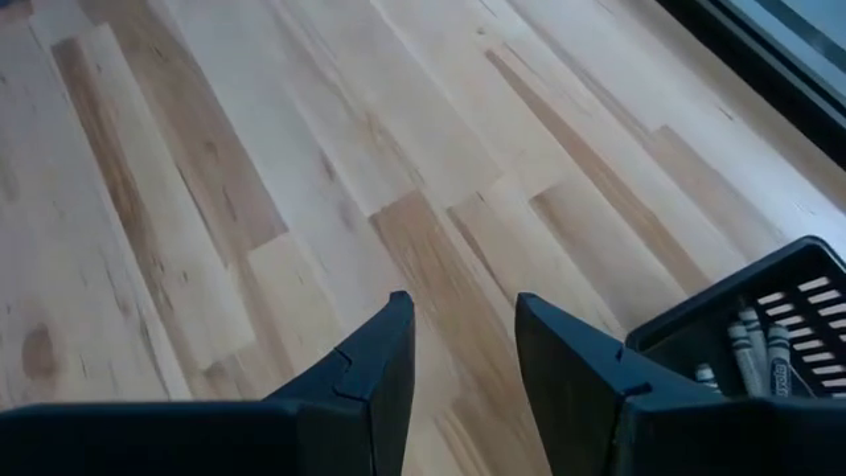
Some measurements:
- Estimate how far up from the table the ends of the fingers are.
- 13.6 centimetres
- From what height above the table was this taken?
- 24.5 centimetres
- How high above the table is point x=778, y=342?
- 1.6 centimetres
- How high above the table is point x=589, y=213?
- 0.0 centimetres
